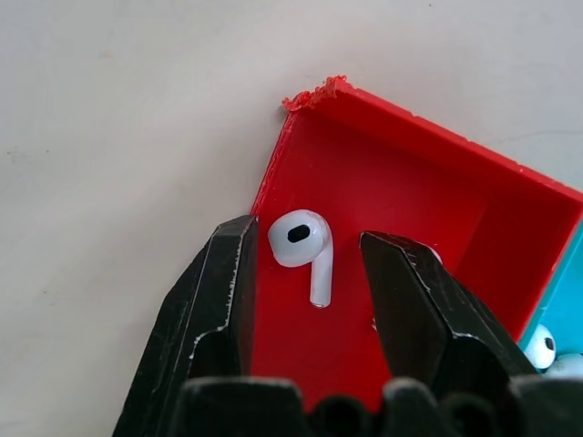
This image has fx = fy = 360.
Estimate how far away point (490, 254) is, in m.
0.10
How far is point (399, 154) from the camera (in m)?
0.10
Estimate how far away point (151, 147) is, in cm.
9.9
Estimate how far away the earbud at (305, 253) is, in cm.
10.8
